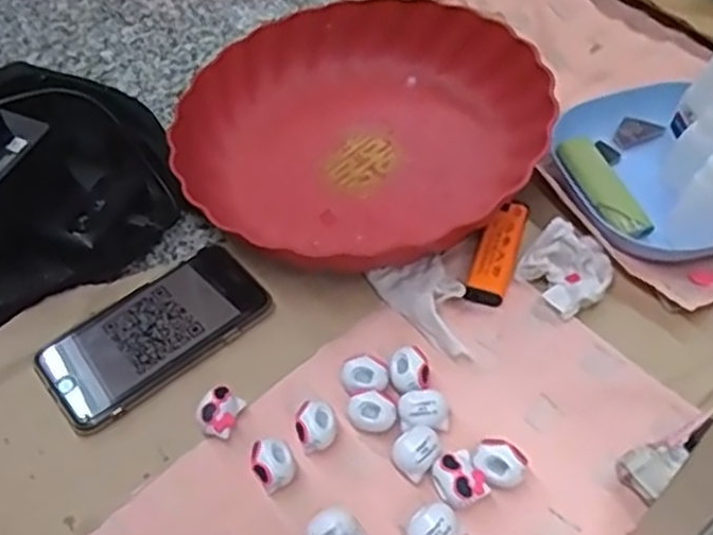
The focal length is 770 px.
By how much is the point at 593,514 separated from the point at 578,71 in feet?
1.16

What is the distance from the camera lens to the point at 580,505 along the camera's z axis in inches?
15.48

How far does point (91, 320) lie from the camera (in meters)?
0.46

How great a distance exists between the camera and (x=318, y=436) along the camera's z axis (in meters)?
0.40

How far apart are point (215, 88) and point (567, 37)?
0.928 ft

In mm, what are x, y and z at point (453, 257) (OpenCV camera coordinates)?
(59, -6, 491)

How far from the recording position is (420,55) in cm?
59.2

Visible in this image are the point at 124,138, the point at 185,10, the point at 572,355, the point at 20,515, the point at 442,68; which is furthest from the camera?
the point at 185,10

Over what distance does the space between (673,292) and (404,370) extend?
6.58 inches

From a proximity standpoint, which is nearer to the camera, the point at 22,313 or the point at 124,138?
the point at 22,313

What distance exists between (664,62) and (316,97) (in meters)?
0.26

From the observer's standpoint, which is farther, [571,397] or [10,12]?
[10,12]

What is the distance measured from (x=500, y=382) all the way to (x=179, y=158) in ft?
0.81

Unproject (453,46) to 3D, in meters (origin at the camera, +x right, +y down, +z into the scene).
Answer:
(0.071, -0.165, 0.584)

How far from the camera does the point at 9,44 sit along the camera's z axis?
670mm

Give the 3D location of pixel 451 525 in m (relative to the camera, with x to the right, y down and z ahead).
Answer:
(0.044, 0.122, 0.369)

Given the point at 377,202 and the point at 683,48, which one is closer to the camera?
the point at 377,202

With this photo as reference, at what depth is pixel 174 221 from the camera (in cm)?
50.9

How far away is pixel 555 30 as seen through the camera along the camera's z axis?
633mm

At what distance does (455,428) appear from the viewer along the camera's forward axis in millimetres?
414

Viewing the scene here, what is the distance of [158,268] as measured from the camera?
1.590 ft

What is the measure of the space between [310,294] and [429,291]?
0.243 feet

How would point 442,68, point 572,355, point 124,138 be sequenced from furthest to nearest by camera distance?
point 442,68
point 124,138
point 572,355
